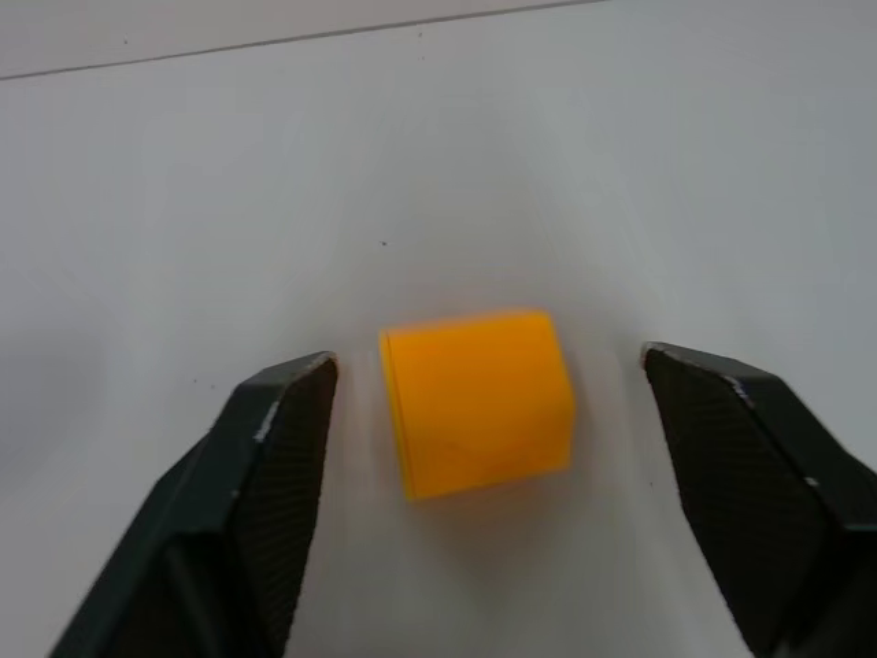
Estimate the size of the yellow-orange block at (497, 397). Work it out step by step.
Real span ≈ 3.2 cm
Endpoints: (392, 417), (571, 384)
Span in pixels = √((571 − 392)² + (417 − 384)²) = 182 px
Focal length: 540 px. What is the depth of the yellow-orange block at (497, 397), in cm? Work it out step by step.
Distance from the camera = focal length × real span / span in pixels = 540 × 3.2 / 182 = 9.5 cm
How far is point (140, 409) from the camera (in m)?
0.105
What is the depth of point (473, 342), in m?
0.096
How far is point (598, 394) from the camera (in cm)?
10.7
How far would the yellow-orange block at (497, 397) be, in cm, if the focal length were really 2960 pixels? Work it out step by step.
Distance from the camera = focal length × real span / span in pixels = 2960 × 3.2 / 182 = 52.0 cm
